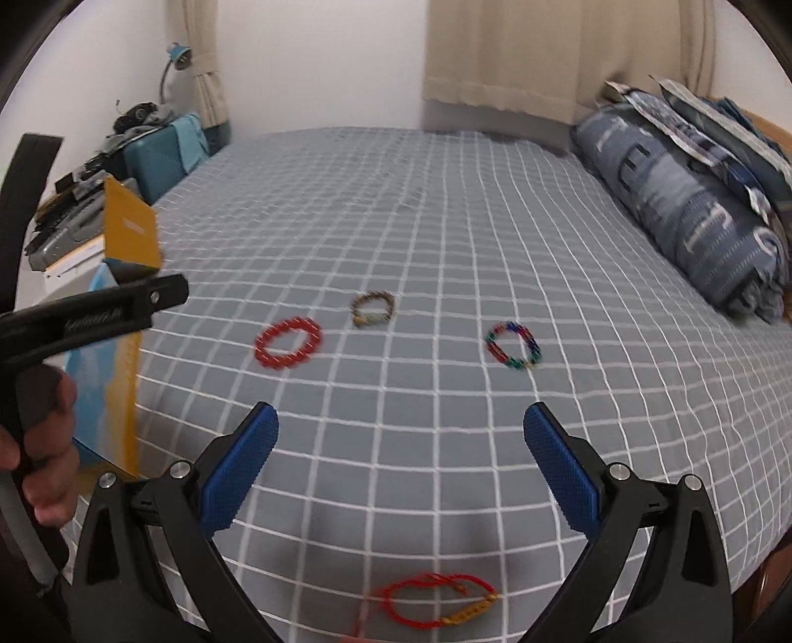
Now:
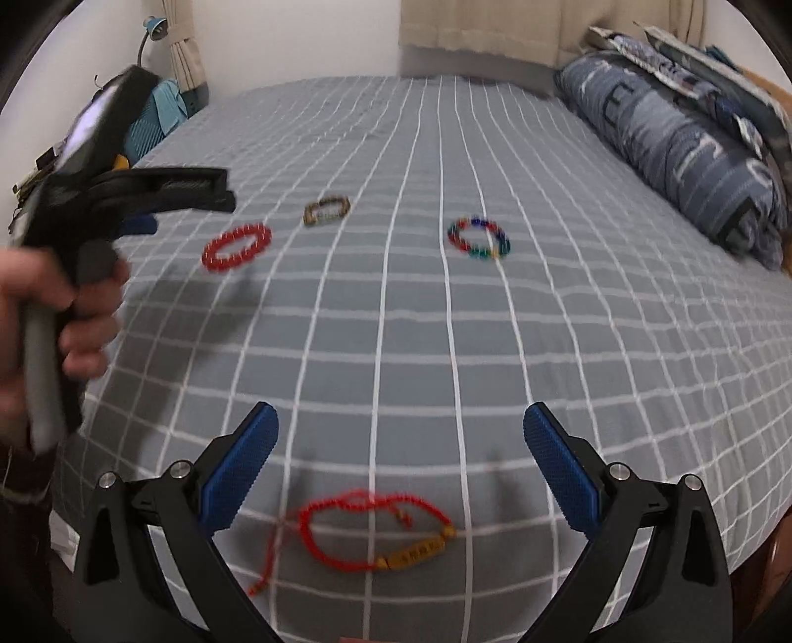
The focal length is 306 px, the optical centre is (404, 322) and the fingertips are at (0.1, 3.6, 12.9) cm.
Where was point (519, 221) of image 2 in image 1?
[547, 322]
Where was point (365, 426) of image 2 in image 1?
[428, 524]
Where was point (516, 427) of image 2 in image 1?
[544, 517]
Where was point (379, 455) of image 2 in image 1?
[442, 547]
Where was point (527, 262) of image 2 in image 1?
[554, 369]
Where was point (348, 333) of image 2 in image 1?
[408, 447]
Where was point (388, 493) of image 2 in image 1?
[449, 573]
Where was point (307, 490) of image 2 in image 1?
[387, 573]
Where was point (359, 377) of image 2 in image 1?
[421, 485]
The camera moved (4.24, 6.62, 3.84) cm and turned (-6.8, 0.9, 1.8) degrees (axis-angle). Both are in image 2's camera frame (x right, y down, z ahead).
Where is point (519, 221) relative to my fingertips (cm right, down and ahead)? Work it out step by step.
Match in image 1: (547, 322)
Lens distortion: too large to triangulate
Estimated depth ≈ 31.2 cm
Right of the camera ≈ 13.0 cm
Down from the camera ≈ -11.3 cm
Offset = (right, down, depth) - fingertips = (13.0, -11.3, 31.2) - (0.1, 3.6, 12.9) = (12.9, -14.9, 18.3) cm
Between the fingers? no
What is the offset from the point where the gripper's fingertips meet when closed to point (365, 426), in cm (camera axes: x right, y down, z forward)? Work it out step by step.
Match in image 1: (428, 524)
Lens distortion: too large to triangulate
Estimated depth ≈ 16.9 cm
Right of the camera ≈ -2.3 cm
Down from the camera ≈ 6.0 cm
Offset = (right, down, depth) - fingertips = (-2.3, 6.0, 16.9) - (0.1, 3.6, 12.9) = (-2.4, 2.4, 4.0) cm
Between the fingers? no
